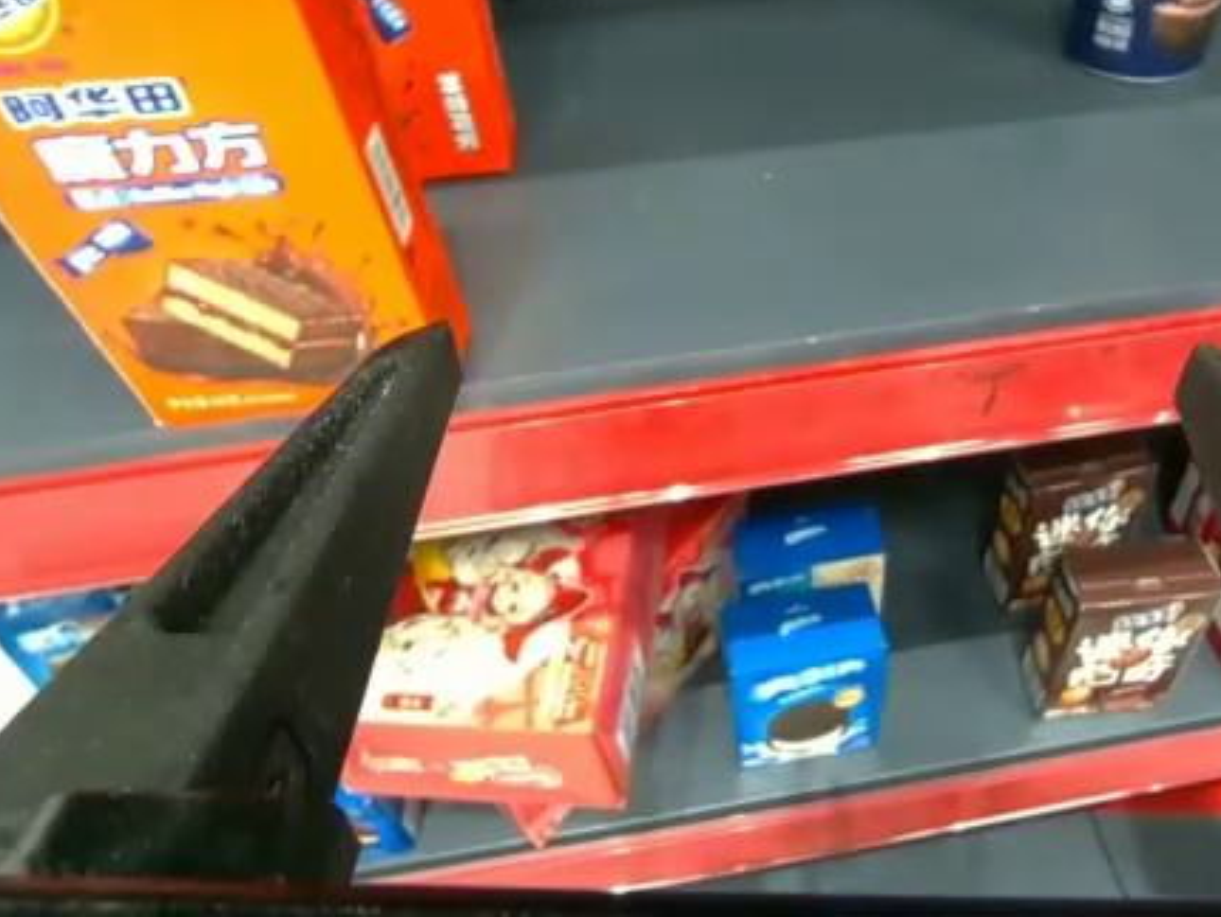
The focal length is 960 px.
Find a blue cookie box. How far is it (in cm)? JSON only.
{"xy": [805, 637], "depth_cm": 56.7}
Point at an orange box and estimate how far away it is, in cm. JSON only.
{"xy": [109, 35], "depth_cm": 21.3}
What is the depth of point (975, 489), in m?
0.79
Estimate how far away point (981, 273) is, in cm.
34.4
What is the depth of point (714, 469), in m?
0.32
